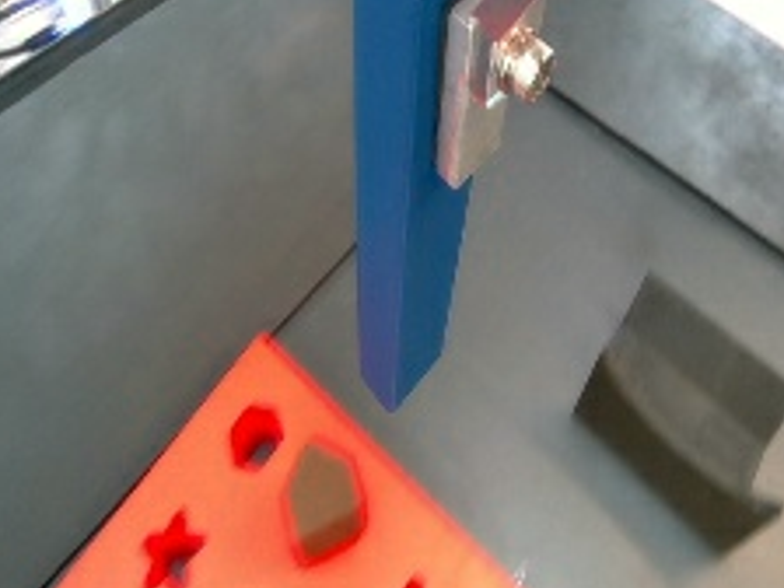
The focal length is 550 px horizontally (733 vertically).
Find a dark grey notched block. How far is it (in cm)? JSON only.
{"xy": [691, 407], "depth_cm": 41.9}
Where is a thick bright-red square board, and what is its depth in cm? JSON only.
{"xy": [243, 572], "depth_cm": 32.7}
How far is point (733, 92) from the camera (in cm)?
50.6
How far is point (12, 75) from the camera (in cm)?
36.2
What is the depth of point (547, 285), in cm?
48.2
